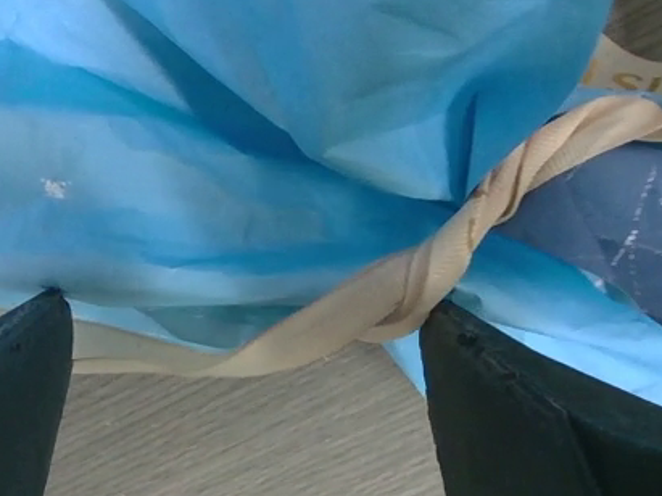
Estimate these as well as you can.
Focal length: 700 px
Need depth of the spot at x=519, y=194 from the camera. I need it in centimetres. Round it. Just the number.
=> 13
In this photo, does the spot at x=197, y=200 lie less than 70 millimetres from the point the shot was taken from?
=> No.
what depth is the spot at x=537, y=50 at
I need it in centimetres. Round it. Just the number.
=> 12
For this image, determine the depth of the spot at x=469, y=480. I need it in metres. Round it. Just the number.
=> 0.12
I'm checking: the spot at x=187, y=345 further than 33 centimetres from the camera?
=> No.
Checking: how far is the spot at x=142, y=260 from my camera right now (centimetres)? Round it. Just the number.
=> 13
